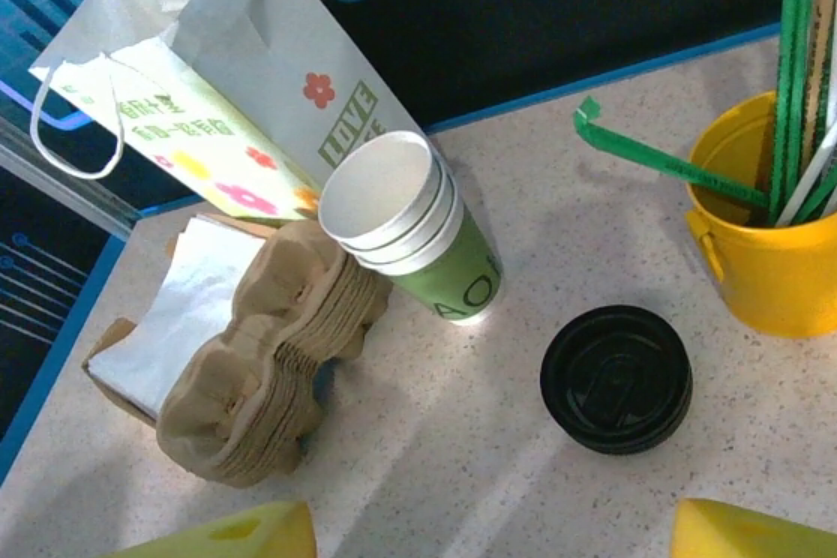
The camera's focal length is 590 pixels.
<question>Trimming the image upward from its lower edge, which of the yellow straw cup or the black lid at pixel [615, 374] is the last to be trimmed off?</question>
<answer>the yellow straw cup</answer>
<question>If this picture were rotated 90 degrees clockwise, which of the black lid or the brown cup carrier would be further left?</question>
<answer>the black lid</answer>
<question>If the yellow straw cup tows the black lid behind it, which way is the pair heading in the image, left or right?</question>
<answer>right</answer>
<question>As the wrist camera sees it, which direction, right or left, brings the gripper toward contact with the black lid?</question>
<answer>right</answer>
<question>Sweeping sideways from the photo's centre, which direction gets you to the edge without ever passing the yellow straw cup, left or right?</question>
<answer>left</answer>
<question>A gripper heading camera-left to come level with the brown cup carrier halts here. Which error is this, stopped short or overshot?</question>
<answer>stopped short</answer>
